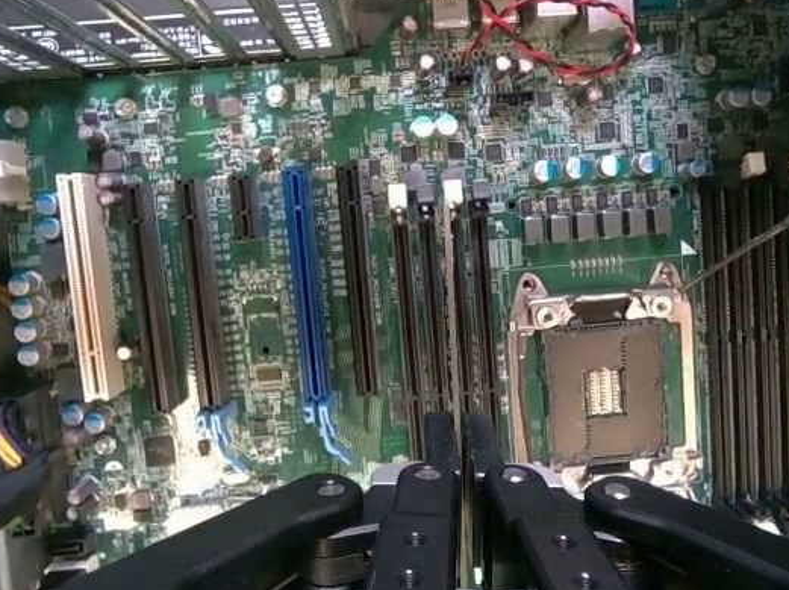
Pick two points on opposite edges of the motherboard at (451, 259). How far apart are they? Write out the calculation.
Actual size ≈ 27.4 cm
Edge pixels: (18, 304), (705, 233)
Size in pixels = √((705 − 18)² + (304 − 233)²) = 691 px
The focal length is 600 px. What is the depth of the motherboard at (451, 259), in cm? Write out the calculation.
Distance = focal length × actual size / size in pixels = 600 × 27.4 / 691 = 23.8 cm
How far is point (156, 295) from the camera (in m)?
0.23
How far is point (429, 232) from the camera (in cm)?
23.4
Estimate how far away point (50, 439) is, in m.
0.23
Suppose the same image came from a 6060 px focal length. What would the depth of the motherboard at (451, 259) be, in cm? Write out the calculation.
Distance = focal length × actual size / size in pixels = 6060 × 27.4 / 691 = 240.3 cm
